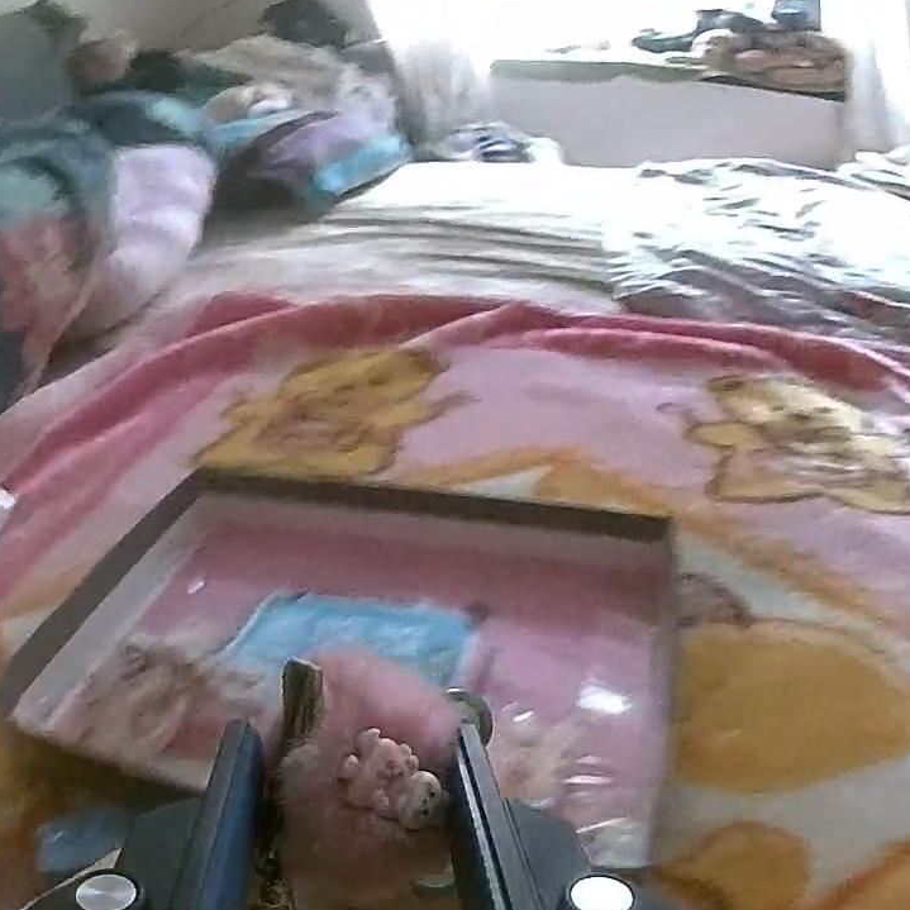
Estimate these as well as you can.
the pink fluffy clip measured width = 2.4 cm
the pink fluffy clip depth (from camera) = 10.9 cm
